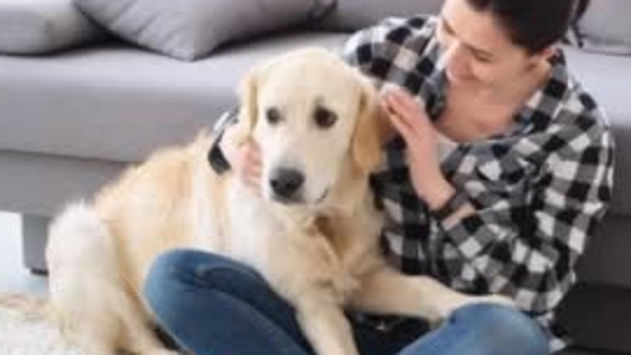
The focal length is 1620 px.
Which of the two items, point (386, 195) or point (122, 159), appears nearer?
point (386, 195)

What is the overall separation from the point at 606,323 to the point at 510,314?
646mm

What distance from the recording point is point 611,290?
2.91 m

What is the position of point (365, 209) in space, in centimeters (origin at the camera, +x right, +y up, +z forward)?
(8, -5, 252)

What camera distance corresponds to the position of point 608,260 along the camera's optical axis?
2766 mm

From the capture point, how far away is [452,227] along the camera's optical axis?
2417 mm

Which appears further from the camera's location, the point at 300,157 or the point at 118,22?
the point at 118,22

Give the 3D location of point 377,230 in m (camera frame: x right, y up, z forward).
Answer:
(0.10, -0.08, 2.54)

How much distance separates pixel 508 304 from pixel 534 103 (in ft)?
1.04

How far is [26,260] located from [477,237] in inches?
54.1

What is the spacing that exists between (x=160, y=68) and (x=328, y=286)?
0.84 metres

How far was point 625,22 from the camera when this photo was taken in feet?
10.8

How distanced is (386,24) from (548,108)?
31cm

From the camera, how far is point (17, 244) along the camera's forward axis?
12.2 ft

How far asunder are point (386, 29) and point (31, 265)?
1.22m

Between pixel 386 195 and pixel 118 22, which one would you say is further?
pixel 118 22

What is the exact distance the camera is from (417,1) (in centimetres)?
350

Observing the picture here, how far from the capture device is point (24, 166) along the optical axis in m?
3.29

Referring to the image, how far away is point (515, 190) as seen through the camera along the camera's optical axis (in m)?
2.47

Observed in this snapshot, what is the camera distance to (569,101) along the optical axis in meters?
2.47

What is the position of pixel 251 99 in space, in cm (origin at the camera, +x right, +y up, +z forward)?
(-10, 12, 245)
